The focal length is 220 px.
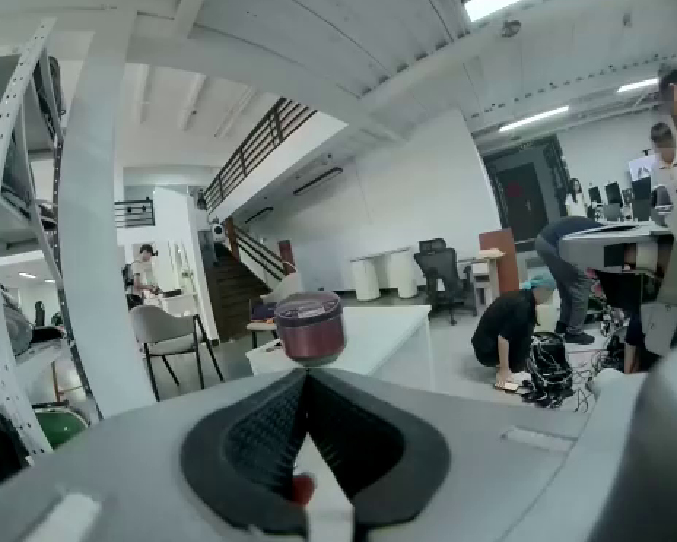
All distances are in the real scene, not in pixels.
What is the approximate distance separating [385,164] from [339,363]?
3515 millimetres

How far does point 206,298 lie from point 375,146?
11.739 feet

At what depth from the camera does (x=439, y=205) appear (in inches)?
123.02

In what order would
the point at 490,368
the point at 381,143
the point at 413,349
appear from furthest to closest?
the point at 381,143, the point at 490,368, the point at 413,349

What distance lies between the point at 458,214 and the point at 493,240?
61.0cm

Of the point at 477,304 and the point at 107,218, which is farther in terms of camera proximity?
the point at 477,304

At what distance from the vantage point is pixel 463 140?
2.691m

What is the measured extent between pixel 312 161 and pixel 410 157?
5.312ft

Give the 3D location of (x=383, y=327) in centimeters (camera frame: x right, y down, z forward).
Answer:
(21.2, 26.7, 103.0)

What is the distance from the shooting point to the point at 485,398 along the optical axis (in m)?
1.294

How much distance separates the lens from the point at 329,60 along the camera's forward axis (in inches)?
59.97

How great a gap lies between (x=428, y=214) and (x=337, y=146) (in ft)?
5.830

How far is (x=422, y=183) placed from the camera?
3.203 metres

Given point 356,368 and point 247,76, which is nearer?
point 356,368

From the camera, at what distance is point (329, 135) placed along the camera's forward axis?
2.533 m

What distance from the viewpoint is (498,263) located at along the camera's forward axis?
2.648 meters

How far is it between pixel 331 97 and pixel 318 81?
23.2cm

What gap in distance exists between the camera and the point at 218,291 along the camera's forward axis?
2654mm

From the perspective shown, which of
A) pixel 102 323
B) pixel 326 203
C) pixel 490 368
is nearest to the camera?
pixel 102 323

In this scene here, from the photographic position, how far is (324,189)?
169.81 inches

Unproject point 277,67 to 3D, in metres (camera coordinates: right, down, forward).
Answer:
(-0.436, -1.680, 1.359)

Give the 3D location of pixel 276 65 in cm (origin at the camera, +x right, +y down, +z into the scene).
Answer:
(-44.2, -168.9, 133.2)

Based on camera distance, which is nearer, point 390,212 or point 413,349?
point 413,349
